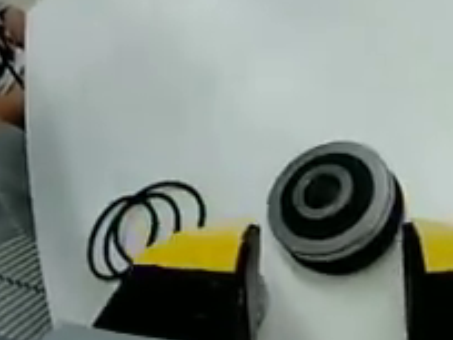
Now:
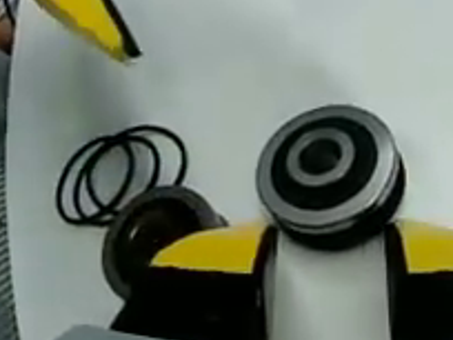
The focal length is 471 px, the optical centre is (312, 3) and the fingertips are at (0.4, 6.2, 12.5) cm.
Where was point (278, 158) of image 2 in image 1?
[285, 195]
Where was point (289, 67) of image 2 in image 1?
[287, 107]
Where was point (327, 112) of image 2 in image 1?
[326, 149]
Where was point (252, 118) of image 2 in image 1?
[259, 162]
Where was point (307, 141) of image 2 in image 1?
[310, 177]
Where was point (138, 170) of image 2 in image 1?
[161, 224]
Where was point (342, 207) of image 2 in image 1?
[346, 234]
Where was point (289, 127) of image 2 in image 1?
[293, 166]
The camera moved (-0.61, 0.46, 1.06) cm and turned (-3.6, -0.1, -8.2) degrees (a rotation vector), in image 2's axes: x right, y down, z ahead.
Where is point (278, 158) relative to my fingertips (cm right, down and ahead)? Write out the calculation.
In image 1: (285, 195)
Lens distortion: too large to triangulate
Depth by eye ≈ 13.3 cm
Right of the camera ≈ -1.0 cm
Down from the camera ≈ 4.6 cm
From the fingertips = (right, down, depth) - fingertips = (-1.0, 4.6, 13.3) - (0.4, 6.2, 12.5) = (-1.4, -1.6, 0.8) cm
Would closing now pinch that exact spot? maybe
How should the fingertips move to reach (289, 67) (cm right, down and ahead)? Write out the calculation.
In image 1: (287, 107)
Lens distortion: too large to triangulate
Depth by eye ≈ 18.9 cm
Right of the camera = (x - centre x) * depth / focal length = (289 - 312) * 18.9 / 471 = -0.9 cm
Down from the camera = (y - centre y) * depth / focal length = (67 - 3) * 18.9 / 471 = 2.6 cm
From the fingertips = (right, down, depth) - fingertips = (-0.9, 2.6, 18.9) - (0.4, 6.2, 12.5) = (-1.3, -3.6, 6.4) cm
Would closing now pinch that exact spot? no
